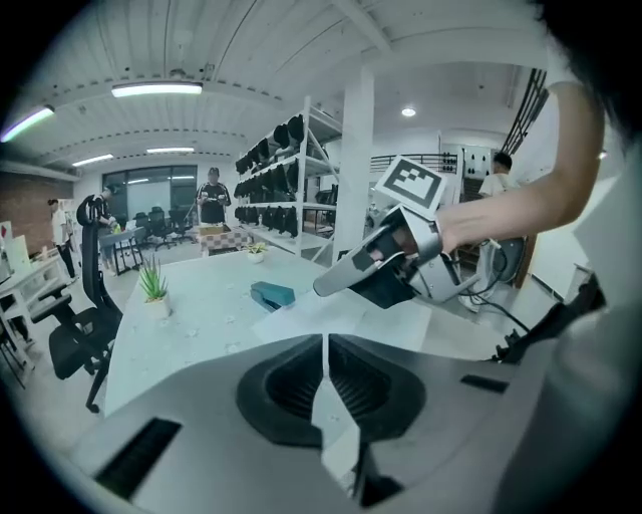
Please tell me the depth of the spot at <412, 147> as seen from the camera. (Unit: m) Format: JSON -> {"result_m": 4.84}
Distance of the spot at <428, 151> relative to the spot at <412, 147>, in m? Format: JSON -> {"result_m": 0.68}
what is distance between the spot at <424, 247> and the spot at <377, 282>
(Unit: m) Format: JSON -> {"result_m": 0.07}
Looking at this photo, what's the depth of the spot at <377, 282>, in m? Format: JSON -> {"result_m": 0.18}
Estimate depth: the spot at <345, 182>. (Unit: m) Format: JSON -> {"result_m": 1.46}
How distant is the spot at <345, 182> from the spot at <209, 141>, in m? Format: JSON -> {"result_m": 4.62}
What's the z-distance of the spot at <209, 141> from the camera, in m? Format: JSON -> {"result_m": 3.05}
Quick one: depth of the spot at <428, 151>, in m? Format: JSON -> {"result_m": 4.55}
